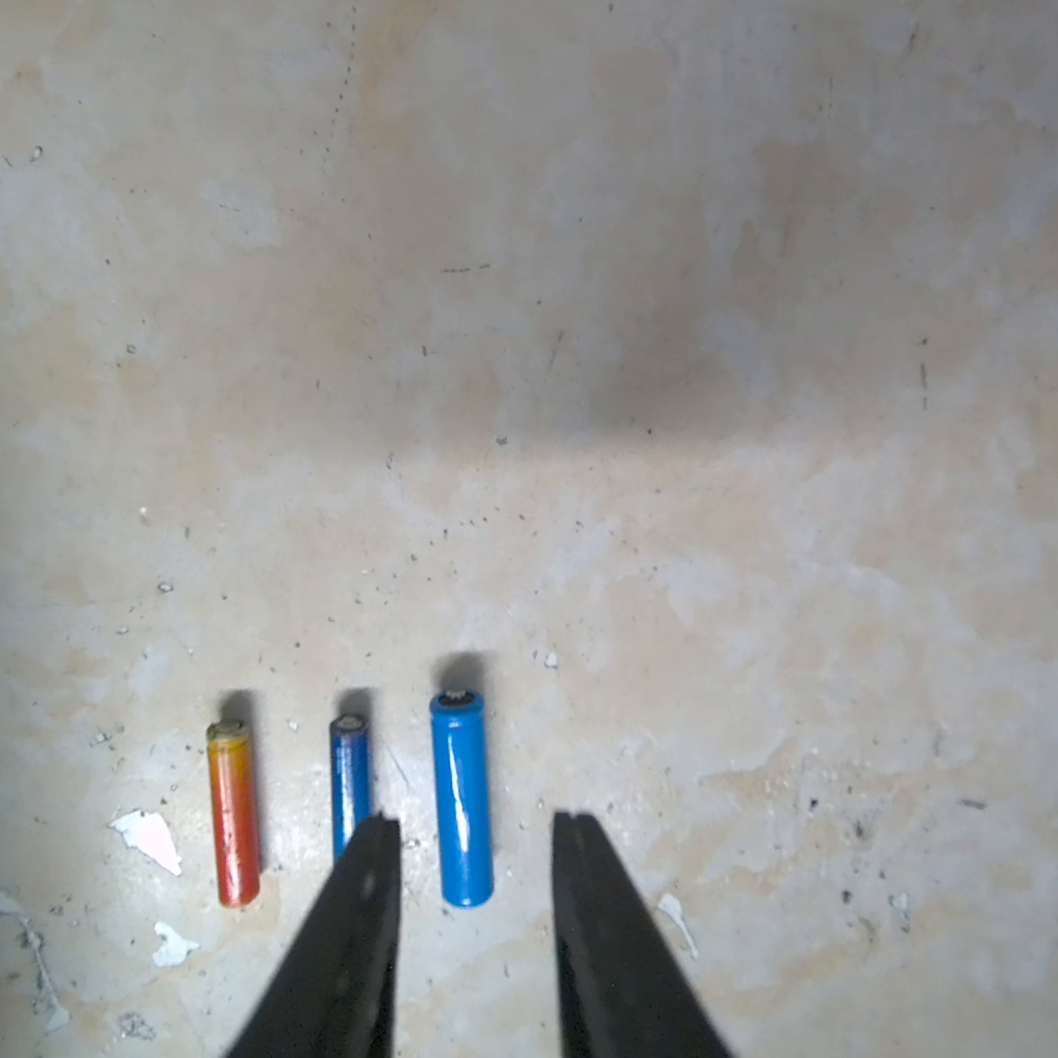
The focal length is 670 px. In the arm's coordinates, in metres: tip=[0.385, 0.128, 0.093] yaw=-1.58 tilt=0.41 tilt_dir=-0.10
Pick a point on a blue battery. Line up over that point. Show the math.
Blue battery: at (458, 728)
Where the gripper would land: (436, 664)
Gap right in the image ~ 0.005 m
Gap up in the image ~ -0.011 m
Image right, in the arm's axes = (cos(yaw), sin(yaw)) = (cos(-1.58), sin(-1.58)) = (-0.009, -1.000)
Image up, in the arm's axes = (-sin(yaw), cos(yaw)) = (1.000, -0.009)
Move = gap right * image right + gap up * image up = 0.005 * (-0.009, -1.000) + (-0.011) * (1.000, -0.009) = (-0.011, -0.005) m
Target = tip + move = (0.385, 0.128) + (-0.011, -0.005) = (0.374, 0.123) m
Distance to move = sqrt((-0.011)**2 + (-0.005)**2) = 0.012 m
Lined up already (within 0.02 m)? 0.012 < 0.02, so yes
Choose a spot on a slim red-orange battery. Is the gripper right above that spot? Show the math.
Slim red-orange battery: at (232, 774)
Where the gripper would land: (436, 664)
Gap right in the image ~ -0.051 m
Gap up in the image ~ -0.022 m
Image right, in the arm's axes = (cos(yaw), sin(yaw)) = (cos(-1.58), sin(-1.58)) = (-0.009, -1.000)
Image up, in the arm's axes = (-sin(yaw), cos(yaw)) = (1.000, -0.009)
Move = gap right * image right + gap up * image up = -0.051 * (-0.009, -1.000) + (-0.022) * (1.000, -0.009) = (-0.022, 0.051) m
Target = tip + move = (0.385, 0.128) + (-0.022, 0.051) = (0.363, 0.179) m
Distance to move = sqrt((-0.022)**2 + 0.051**2) = 0.056 m
Lined up (within 0.02 m)? 0.056 >= 0.02, so no
